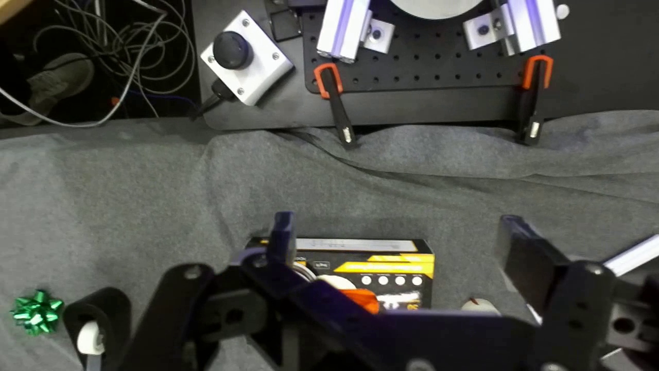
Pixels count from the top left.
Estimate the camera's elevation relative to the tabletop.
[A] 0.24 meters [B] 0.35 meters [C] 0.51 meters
C
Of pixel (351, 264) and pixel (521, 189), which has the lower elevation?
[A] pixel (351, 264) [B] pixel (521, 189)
B
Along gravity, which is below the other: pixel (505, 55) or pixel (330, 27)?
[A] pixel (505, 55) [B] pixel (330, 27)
A
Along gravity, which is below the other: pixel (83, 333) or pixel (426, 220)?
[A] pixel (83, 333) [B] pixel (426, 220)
B
